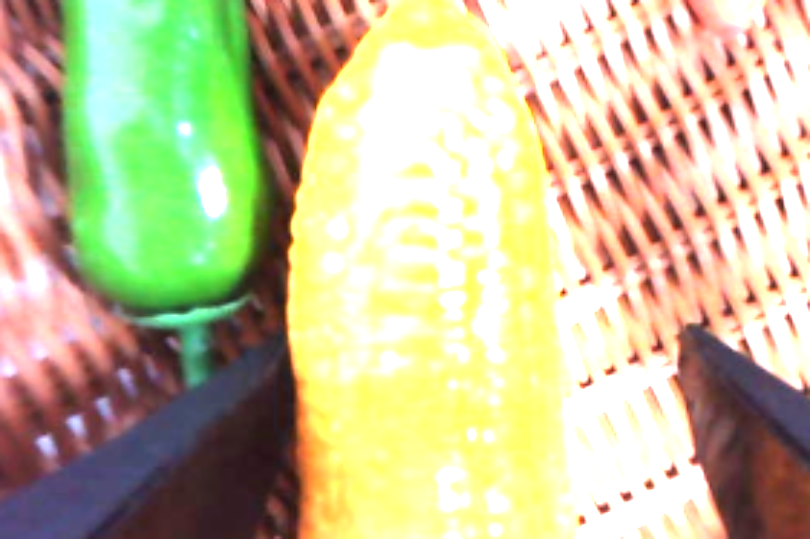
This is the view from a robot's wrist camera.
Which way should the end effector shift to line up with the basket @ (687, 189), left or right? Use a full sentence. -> The lateral correction needed for the basket @ (687, 189) is to the right.
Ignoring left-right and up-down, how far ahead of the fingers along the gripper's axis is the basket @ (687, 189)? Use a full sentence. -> Along the gripper's pointing direction, the basket @ (687, 189) lies ahead of the fingertips by 3.1 cm.
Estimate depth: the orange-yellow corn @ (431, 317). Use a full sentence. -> From where the picture was taken, the orange-yellow corn @ (431, 317) is about 9.4 cm away.
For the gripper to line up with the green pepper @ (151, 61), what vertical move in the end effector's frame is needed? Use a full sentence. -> In the eye-in-hand camera, the up/down gap between the gripper's aim and the green pepper @ (151, 61) is 4.8 cm up.
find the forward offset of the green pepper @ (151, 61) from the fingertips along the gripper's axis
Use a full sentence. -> The forward distance from the fingertips along the gripper's pointing direction to the green pepper @ (151, 61) is 0.7 cm.
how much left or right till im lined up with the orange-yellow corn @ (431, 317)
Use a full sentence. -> Relative to the jaws, the side-to-side position of the orange-yellow corn @ (431, 317) is 0.9 cm to the left.
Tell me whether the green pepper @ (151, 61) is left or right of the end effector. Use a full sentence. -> To line up with the green pepper @ (151, 61), the gripper must shift left.
